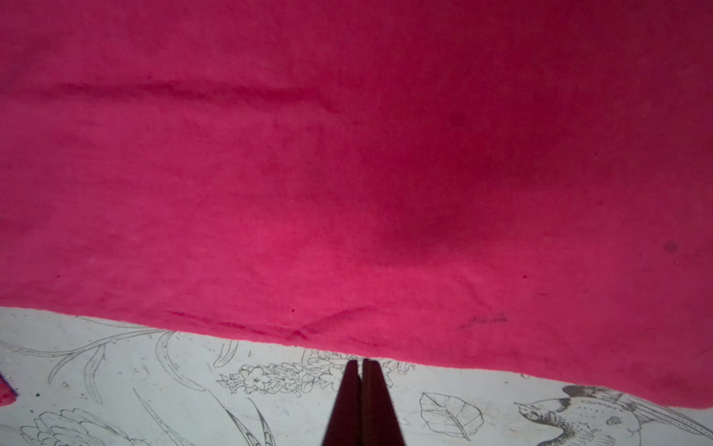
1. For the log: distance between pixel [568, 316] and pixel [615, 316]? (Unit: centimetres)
Approximately 2 centimetres.
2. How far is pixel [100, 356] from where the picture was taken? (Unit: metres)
The depth is 0.18 metres.
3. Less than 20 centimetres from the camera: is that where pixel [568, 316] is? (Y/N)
Y
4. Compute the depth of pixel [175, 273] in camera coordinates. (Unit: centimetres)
About 14 centimetres.
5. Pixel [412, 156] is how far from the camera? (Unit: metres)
Pixel [412, 156] sits about 0.10 metres away.
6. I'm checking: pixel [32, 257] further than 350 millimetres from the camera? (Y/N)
N
